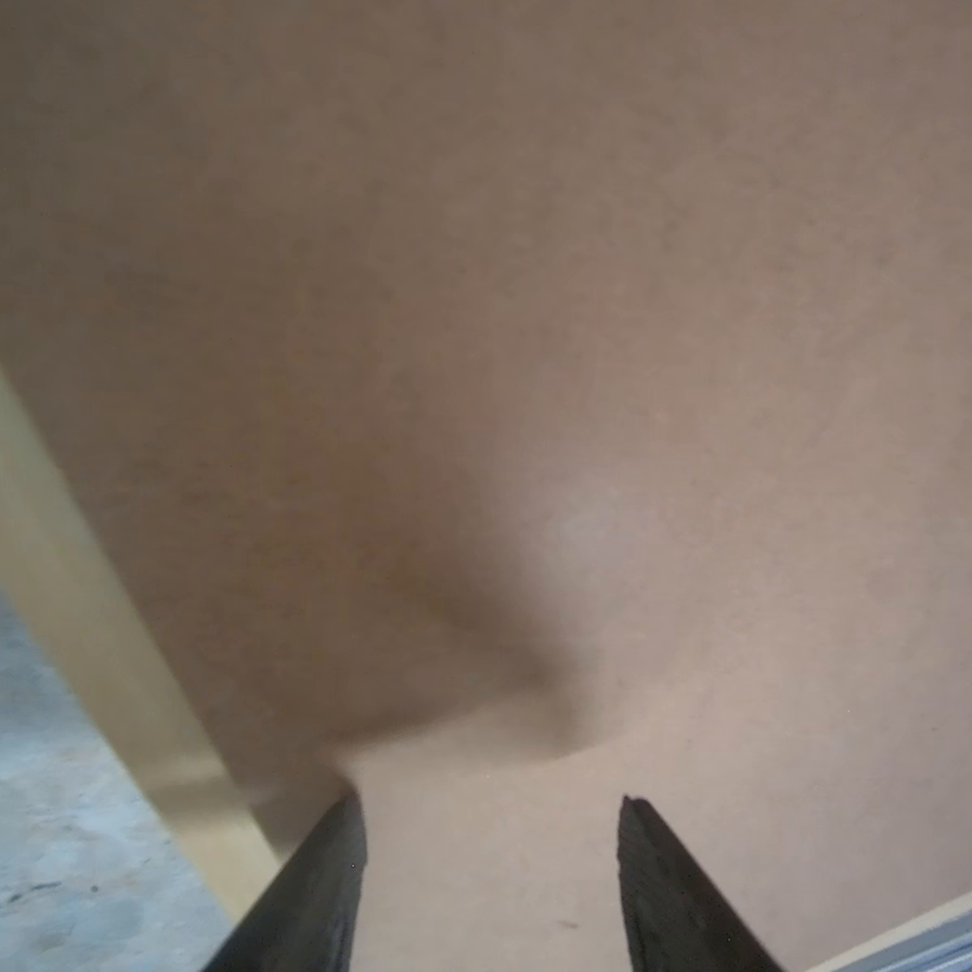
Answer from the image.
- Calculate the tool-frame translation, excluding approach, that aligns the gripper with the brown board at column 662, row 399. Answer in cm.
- Right by 2.7 centimetres, then up by 6.4 centimetres.
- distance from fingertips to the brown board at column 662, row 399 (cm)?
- About 7.3 centimetres.
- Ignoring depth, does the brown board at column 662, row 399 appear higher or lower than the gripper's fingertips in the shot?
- Higher.
